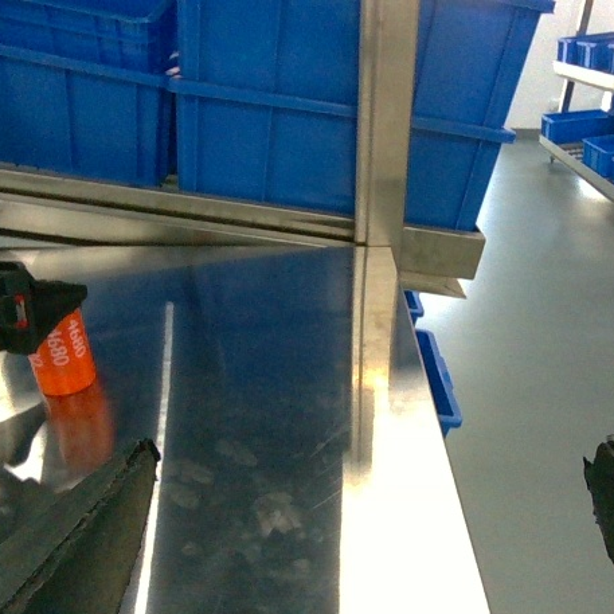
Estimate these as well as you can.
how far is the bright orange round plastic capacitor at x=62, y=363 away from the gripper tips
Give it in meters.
Approx. 0.40 metres

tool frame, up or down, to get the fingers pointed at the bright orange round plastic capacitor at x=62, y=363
Down

